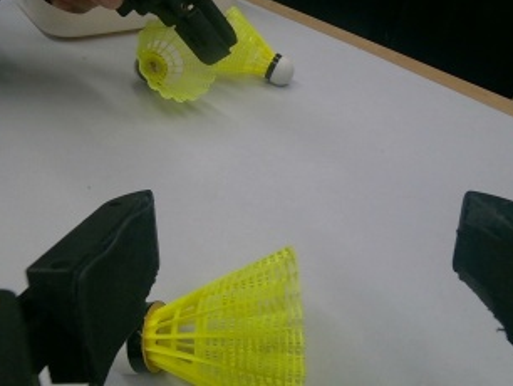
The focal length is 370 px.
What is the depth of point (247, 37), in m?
0.333
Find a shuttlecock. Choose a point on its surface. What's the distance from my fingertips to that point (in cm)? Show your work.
Where the fingertips would meet: pixel (303, 212), depth ~ 11.2 cm
Shuttlecock: pixel (171, 71), depth ~ 27.8 cm
Forward = object depth - fingertip depth = 27.8 - 11.2 = 16.6 cm
Right of the fingertips ~ -8.7 cm
Down from the fingertips ~ -9.6 cm
Distance = sqrt(forward**2 + right**2 + down**2) = sqrt(16.6**2 + (-8.7)**2 + (-9.6)**2) = 21.1 cm
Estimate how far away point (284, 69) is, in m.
0.338
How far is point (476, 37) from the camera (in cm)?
143.3
